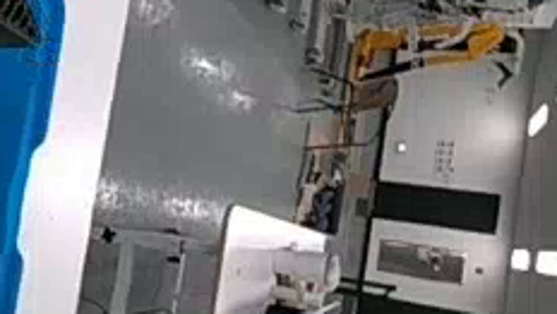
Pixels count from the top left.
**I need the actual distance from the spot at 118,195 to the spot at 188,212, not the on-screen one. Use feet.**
approximately 2.1 feet

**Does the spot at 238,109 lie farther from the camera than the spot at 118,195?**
yes

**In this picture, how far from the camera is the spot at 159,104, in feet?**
approximately 7.4 feet

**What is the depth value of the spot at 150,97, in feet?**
approximately 7.1 feet

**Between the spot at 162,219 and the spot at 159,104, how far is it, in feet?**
approximately 1.7 feet

